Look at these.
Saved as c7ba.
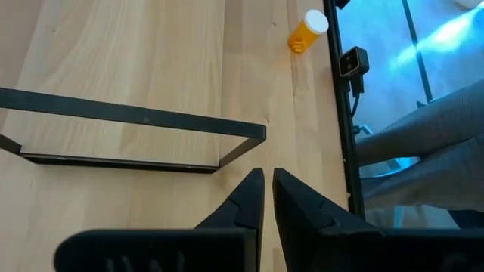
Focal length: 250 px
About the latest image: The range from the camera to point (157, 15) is 32.4 cm.
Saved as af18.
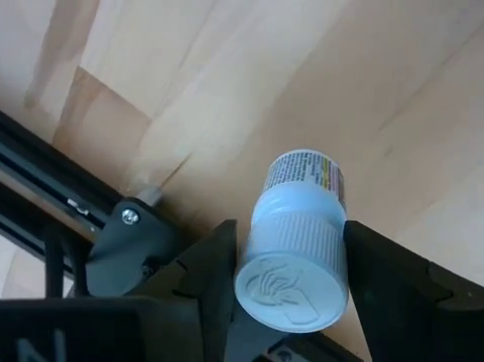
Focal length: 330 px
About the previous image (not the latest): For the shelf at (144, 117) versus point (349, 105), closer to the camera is the shelf at (144, 117).
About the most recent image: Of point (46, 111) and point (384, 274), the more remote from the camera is point (46, 111).
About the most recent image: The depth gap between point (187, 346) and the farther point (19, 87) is 13.4 cm.
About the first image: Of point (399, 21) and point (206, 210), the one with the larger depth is point (399, 21).
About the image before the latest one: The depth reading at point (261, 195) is 7.9 cm.
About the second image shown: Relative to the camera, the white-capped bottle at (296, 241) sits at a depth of 8.9 cm.
